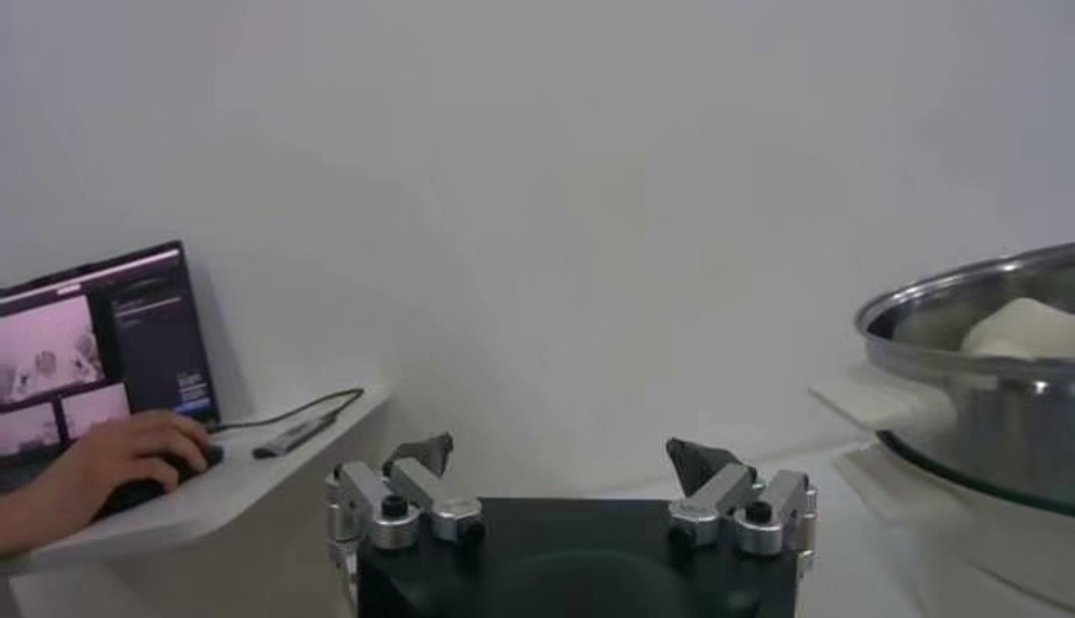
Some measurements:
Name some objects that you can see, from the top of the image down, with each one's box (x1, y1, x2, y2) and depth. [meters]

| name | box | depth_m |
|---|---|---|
| black laptop | [0, 242, 220, 492] | 0.753 |
| silver metal pot | [857, 244, 1075, 516] | 0.259 |

